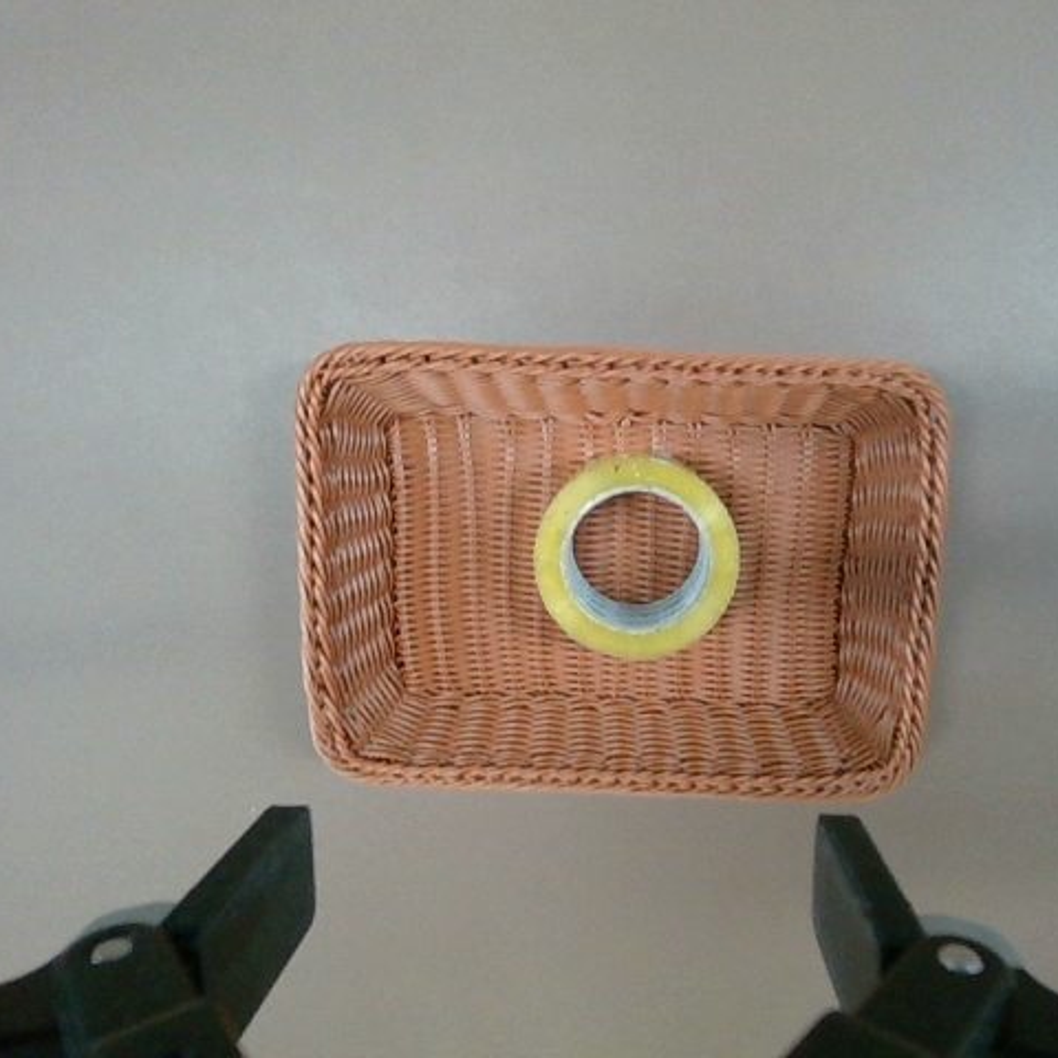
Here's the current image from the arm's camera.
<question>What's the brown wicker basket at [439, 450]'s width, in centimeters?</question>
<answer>Close to 24.3 cm.</answer>
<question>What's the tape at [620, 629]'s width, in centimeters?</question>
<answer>Close to 11.1 cm.</answer>
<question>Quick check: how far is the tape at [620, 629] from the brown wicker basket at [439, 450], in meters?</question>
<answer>Best guess: 0.151 m.</answer>
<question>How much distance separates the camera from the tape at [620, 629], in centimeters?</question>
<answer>The tape at [620, 629] sits about 47.8 cm away.</answer>
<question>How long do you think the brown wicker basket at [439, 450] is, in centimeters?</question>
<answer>It's about 34.6 cm long.</answer>
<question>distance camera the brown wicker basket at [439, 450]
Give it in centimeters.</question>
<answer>The depth is 50.8 cm.</answer>
